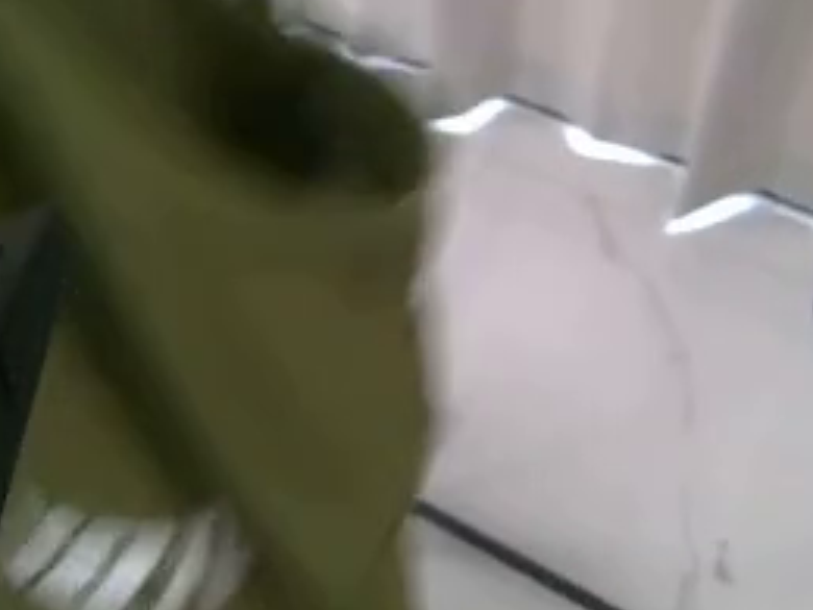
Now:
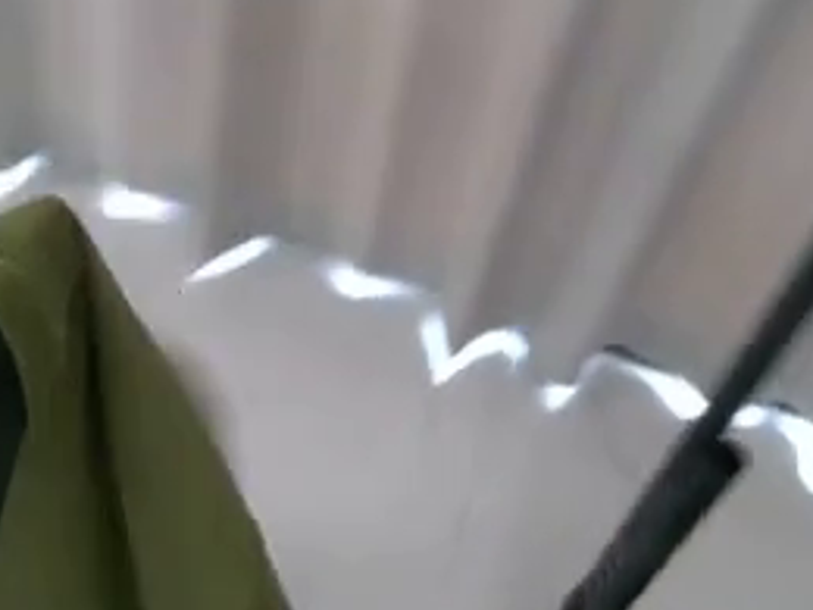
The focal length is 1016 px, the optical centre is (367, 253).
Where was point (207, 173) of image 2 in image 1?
[695, 121]
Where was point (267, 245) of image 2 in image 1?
[752, 203]
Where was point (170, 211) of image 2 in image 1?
[648, 164]
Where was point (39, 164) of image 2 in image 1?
[499, 110]
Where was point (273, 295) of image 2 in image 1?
[756, 260]
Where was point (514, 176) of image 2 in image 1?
out of view
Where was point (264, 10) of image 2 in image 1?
out of view
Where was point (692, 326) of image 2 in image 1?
out of view
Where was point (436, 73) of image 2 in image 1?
out of view
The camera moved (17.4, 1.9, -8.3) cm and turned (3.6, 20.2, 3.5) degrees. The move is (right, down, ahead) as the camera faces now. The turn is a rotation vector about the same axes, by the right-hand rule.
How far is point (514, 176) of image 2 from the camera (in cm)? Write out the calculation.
Same point in image 1: out of view, so can't triangulate
Estimated depth ≈ 134.8 cm
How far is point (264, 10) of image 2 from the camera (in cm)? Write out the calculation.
Same point in image 1: out of view, so can't triangulate
Estimated depth ≈ 132.9 cm
